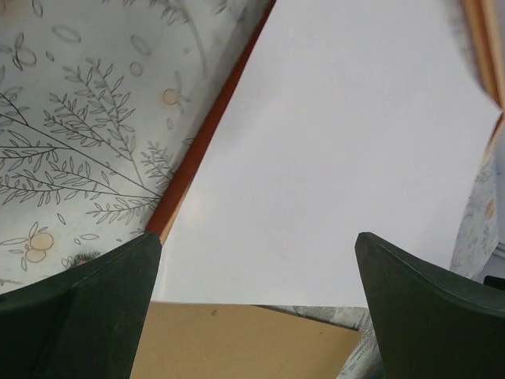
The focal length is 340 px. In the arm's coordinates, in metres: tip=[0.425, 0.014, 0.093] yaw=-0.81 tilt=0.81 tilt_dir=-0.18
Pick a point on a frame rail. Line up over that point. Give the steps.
Frame rail: at (200, 139)
Going straight down, the gripper lands at: (188, 190)
Gap right in the picture ~ 0.018 m
Gap up in the picture ~ 0.023 m
Picture right, in the arm's axes = (cos(yaw), sin(yaw)) = (cos(-0.81), sin(-0.81)) = (0.689, -0.724)
Picture up, in the arm's axes = (-sin(yaw), cos(yaw)) = (0.724, 0.689)
Move = gap right * picture right + gap up * picture up = 0.018 * (0.689, -0.724) + 0.023 * (0.724, 0.689) = (0.029, 0.003) m
Goal = tip + move = (0.425, 0.014) + (0.029, 0.003) = (0.454, 0.017) m
Length of the move = sqrt(0.029**2 + 0.003**2) = 0.029 m
Lined up before the move (within 0.02 m)? 0.029 >= 0.02, so no
